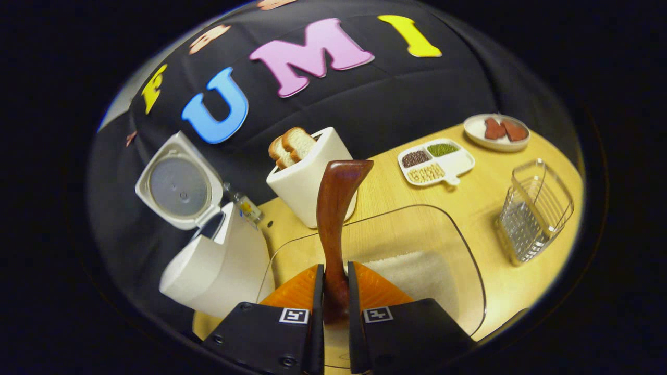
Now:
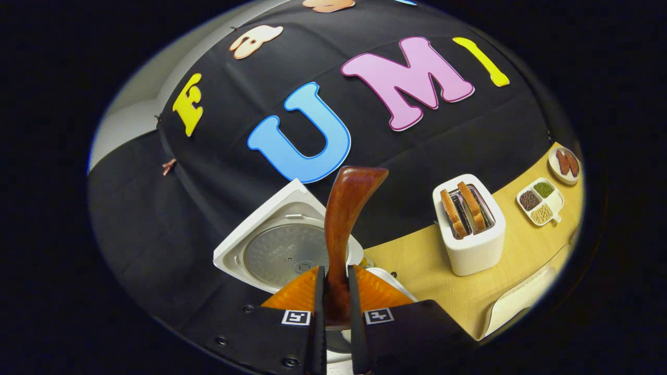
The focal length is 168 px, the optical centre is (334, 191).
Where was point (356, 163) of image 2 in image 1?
[252, 124]
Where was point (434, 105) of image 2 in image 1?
[321, 74]
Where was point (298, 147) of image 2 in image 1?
[213, 116]
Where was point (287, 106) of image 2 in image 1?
[209, 86]
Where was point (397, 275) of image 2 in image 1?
[273, 223]
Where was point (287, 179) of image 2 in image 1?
[204, 140]
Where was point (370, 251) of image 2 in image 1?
[263, 206]
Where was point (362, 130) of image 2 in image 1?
[258, 99]
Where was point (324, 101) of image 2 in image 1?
[234, 80]
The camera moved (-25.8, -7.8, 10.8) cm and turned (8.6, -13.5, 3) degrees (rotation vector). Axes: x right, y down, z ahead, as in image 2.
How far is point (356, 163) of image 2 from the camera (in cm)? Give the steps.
Match in image 1: (252, 124)
Lens distortion: too large to triangulate
Depth ~ 50.1 cm
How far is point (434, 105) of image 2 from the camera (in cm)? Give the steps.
Match in image 1: (321, 74)
Lens distortion: too large to triangulate
Depth ~ 37.1 cm
